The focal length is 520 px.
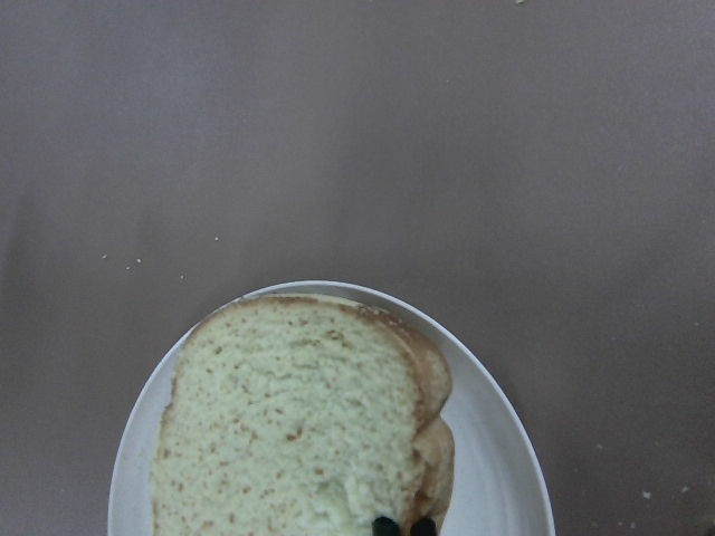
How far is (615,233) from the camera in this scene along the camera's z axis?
8.59 inches

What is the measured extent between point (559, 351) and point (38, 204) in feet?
1.151

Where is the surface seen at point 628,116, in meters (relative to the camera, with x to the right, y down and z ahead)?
(0.118, -0.065, 0.225)

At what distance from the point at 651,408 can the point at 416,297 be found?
0.346ft

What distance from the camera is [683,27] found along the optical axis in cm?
22.5

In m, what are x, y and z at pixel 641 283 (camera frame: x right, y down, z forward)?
(0.115, 0.007, 0.211)

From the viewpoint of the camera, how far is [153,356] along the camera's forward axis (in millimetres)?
296

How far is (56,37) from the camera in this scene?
0.397m

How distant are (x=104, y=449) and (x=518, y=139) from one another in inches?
11.09

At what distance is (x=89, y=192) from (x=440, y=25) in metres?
0.247

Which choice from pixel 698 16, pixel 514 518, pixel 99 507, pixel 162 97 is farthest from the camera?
pixel 162 97

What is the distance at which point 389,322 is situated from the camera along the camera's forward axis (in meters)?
0.197

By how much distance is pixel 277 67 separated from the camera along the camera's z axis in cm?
30.6

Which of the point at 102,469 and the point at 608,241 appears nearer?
the point at 608,241

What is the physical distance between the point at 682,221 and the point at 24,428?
38.1 centimetres

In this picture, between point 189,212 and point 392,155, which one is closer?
point 392,155

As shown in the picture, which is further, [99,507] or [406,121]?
[99,507]

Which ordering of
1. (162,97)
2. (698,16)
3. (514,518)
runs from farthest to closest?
1. (162,97)
2. (698,16)
3. (514,518)

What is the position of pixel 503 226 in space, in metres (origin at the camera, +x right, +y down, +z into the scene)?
(0.066, -0.018, 0.236)

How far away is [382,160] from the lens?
26.7cm

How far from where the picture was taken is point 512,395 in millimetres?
220

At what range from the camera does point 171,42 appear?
0.346m

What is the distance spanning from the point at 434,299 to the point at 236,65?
0.195 meters
